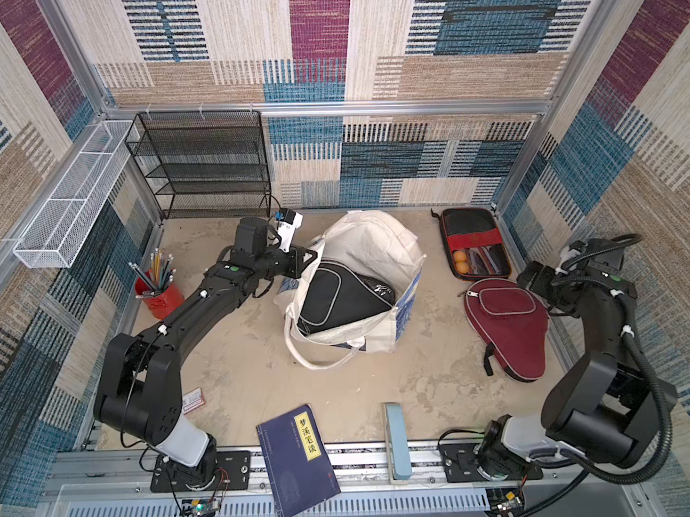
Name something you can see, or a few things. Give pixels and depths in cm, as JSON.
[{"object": "dark blue book", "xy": [300, 470], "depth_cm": 74.1}, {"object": "small red white card", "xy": [197, 400], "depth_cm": 83.5}, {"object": "white wire mesh basket", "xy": [58, 234], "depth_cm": 72.0}, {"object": "black wire mesh shelf", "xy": [192, 165], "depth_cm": 111.3}]
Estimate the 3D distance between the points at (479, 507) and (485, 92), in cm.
97.1
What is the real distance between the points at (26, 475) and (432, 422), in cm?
83.8
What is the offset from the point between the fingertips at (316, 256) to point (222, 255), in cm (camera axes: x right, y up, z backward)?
-18.1, 0.6, 15.5
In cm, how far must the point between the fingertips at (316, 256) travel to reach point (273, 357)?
29.1
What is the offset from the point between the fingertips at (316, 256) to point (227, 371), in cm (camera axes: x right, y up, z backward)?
-22.1, -28.7, -3.7
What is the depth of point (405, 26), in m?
0.81
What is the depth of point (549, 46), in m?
0.86
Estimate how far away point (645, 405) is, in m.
0.42
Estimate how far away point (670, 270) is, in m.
0.67
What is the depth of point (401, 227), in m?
0.85
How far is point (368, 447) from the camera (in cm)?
78.9
